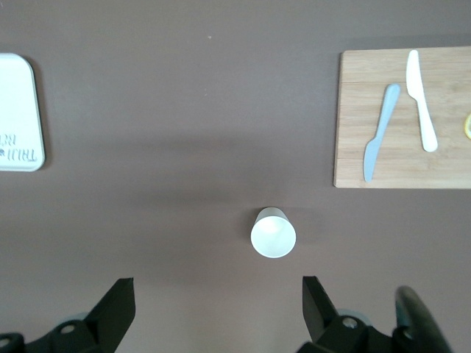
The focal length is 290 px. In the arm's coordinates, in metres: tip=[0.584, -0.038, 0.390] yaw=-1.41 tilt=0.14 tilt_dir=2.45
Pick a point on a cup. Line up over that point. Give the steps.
Cup: pixel (274, 234)
Spot straight below the gripper: (250, 167)
Error right in the picture ≈ 0.044 m
Error up in the picture ≈ -0.110 m
Picture right, in the arm's axes = (cos(yaw), sin(yaw)) = (cos(-1.41), sin(-1.41)) = (0.160, -0.987)
Picture up, in the arm's axes = (-sin(yaw), cos(yaw)) = (0.987, 0.160)
Move = error right · picture right + error up · picture up = 0.044 · (0.160, -0.987) + (-0.110) · (0.987, 0.160) = (-0.102, -0.061) m
Goal = tip + move = (0.584, -0.038) + (-0.102, -0.061) = (0.482, -0.099) m
Distance to move = √((-0.102)² + (-0.061)²) = 0.119 m
Lined up before moving (within 0.02 m)? 0.119 ≥ 0.02, so no
